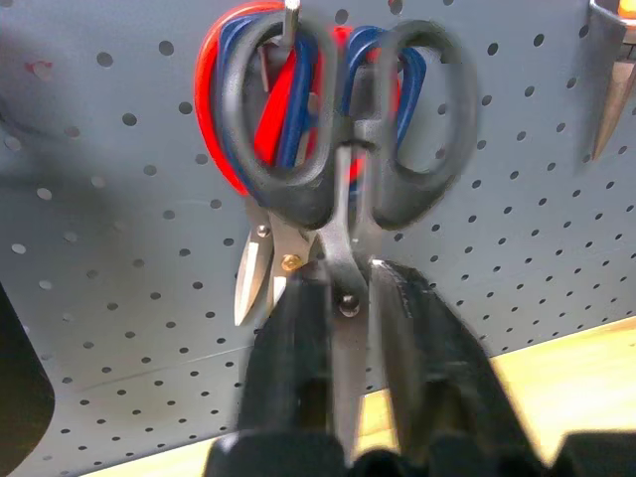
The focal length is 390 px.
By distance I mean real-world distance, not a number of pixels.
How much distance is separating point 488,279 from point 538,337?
0.102 metres

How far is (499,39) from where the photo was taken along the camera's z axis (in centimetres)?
18.0

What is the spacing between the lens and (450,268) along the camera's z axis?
10.17 inches

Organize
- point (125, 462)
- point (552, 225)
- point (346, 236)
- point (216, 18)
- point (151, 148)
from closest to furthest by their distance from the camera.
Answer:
point (346, 236), point (216, 18), point (151, 148), point (552, 225), point (125, 462)

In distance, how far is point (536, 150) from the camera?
0.219 metres

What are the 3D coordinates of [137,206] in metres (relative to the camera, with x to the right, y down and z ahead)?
(-0.088, -0.017, 0.191)

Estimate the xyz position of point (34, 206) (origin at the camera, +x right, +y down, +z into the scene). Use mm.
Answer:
(-133, -16, 182)

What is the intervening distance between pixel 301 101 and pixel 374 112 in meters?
0.062

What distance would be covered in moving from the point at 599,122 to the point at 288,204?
20.4cm

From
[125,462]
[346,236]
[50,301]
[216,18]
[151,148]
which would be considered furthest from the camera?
[125,462]

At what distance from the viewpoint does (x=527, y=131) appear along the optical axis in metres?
0.211

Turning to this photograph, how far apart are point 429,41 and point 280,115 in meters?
0.066

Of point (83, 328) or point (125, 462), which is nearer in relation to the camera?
point (83, 328)

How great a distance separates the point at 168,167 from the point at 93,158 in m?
0.032

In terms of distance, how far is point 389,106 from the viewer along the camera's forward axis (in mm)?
95

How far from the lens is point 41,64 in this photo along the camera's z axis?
0.150 m

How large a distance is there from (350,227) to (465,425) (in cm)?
5.2

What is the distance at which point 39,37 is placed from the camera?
0.146m

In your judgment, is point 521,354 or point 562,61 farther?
point 521,354

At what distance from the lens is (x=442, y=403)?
0.068 metres

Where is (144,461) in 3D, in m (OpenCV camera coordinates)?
(-0.135, 0.173, 0.301)

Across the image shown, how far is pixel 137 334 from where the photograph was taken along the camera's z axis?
0.240 meters

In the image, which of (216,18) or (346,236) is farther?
(216,18)
